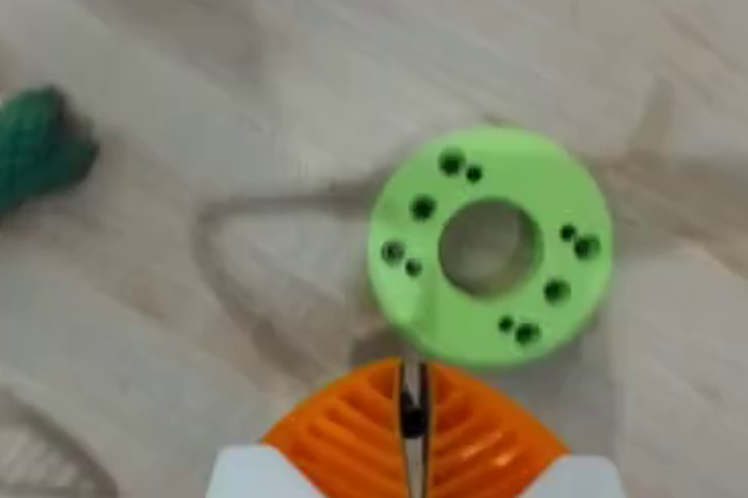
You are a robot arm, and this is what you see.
Not the length, the width: how wide is the bright green disc located at (480, 165)? (in metres)
0.087 m.
The bright green disc located at (480, 165) is how far from the camera? (in metres)
0.263 m.
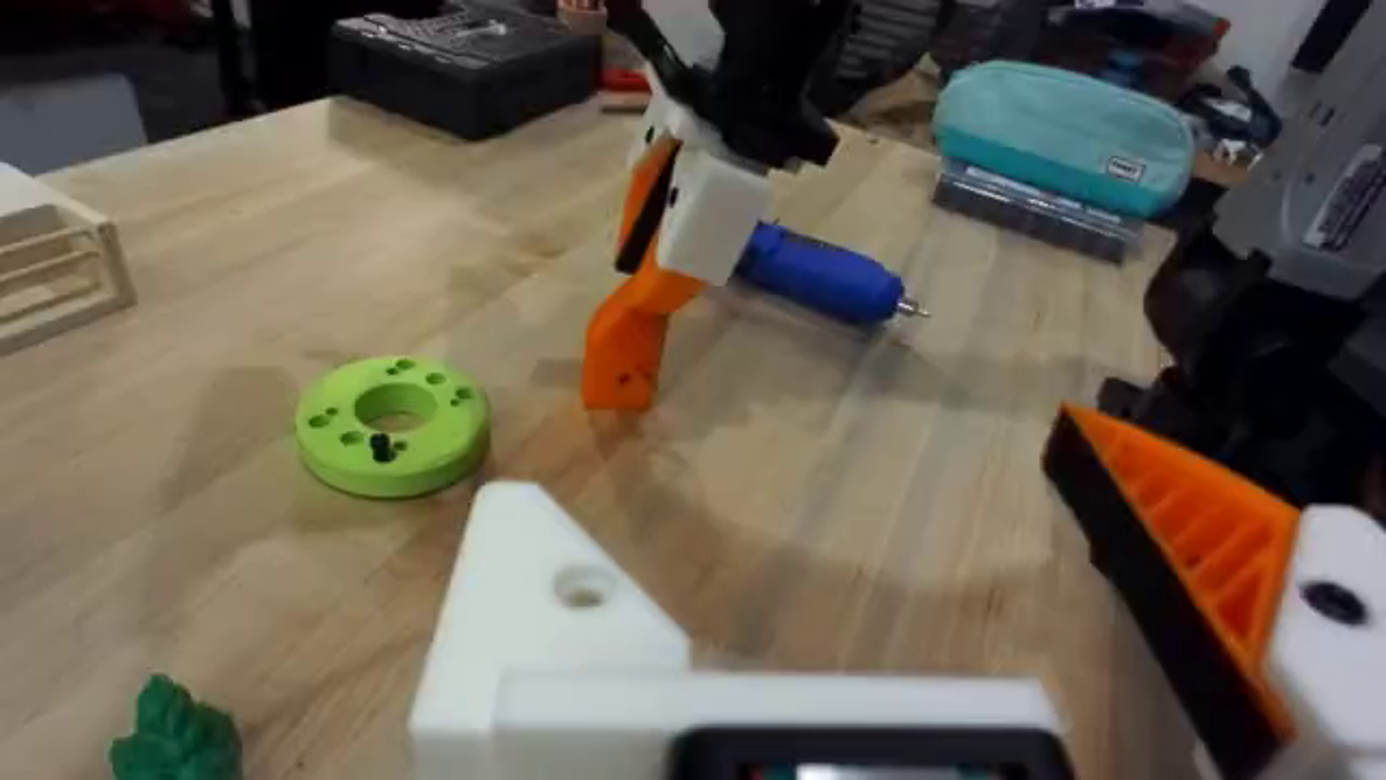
Not the length, the width: how wide is the teal pouch located at (1055, 128)? (in metres)
0.111 m.
The teal pouch located at (1055, 128) is how far from the camera? (in metres)
0.739 m.
